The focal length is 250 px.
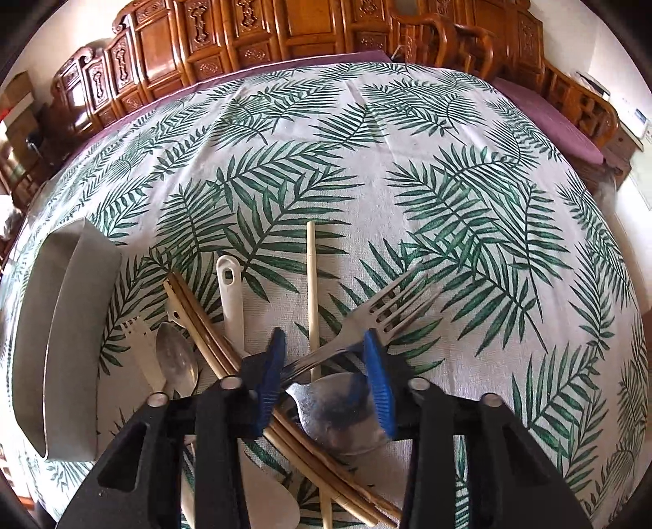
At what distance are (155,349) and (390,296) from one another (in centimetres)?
15.9

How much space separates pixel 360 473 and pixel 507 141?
0.361m

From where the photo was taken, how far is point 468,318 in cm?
13.2

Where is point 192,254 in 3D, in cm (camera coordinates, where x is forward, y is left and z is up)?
(17.0, 9.9, 1.6)

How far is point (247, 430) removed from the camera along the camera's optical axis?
0.219ft

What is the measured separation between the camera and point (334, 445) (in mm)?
102

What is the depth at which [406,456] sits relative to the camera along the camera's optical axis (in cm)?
10.1

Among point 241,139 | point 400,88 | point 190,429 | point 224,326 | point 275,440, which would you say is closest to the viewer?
point 190,429

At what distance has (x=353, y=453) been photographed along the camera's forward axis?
0.335ft

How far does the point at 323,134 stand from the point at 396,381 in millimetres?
231

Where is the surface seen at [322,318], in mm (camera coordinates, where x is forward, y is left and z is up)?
(141, 1, -25)

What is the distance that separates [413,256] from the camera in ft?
0.506

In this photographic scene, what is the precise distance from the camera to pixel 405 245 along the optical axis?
0.519ft

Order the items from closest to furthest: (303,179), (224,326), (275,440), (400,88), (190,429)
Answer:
(190,429), (275,440), (224,326), (303,179), (400,88)

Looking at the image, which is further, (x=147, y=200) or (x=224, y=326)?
(x=147, y=200)

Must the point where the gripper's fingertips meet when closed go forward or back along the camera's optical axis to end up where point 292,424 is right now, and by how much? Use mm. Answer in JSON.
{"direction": "back", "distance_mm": 21}

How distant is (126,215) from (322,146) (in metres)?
0.222

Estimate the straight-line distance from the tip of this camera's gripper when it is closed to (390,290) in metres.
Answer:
0.049

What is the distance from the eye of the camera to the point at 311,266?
154 mm

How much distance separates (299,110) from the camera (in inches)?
10.14

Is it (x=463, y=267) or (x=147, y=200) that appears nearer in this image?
(x=463, y=267)

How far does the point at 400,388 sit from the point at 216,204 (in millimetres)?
189

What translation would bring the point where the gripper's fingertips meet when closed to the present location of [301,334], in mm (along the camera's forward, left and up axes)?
(8, 14, 3)

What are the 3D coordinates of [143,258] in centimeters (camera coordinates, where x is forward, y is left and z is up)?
(17.5, 15.6, 1.4)

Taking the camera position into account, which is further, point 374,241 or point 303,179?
point 303,179

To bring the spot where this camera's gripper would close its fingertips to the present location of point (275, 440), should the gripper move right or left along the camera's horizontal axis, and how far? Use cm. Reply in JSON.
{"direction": "left", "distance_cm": 2.5}

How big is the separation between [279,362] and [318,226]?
0.324 ft
